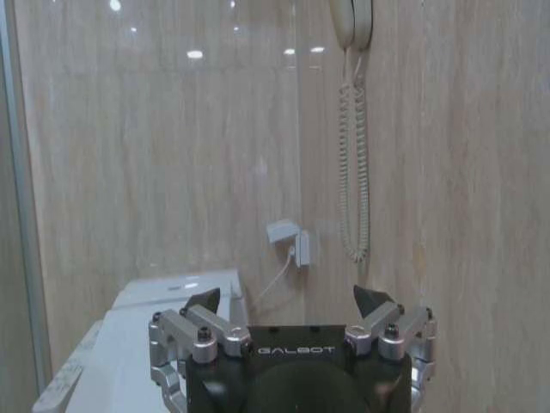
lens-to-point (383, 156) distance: 52.1 cm
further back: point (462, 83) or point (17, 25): Point (17, 25)
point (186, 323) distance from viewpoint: 14.7 cm
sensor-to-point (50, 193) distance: 113.7 cm
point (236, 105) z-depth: 117.5 cm
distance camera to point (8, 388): 101.6 cm
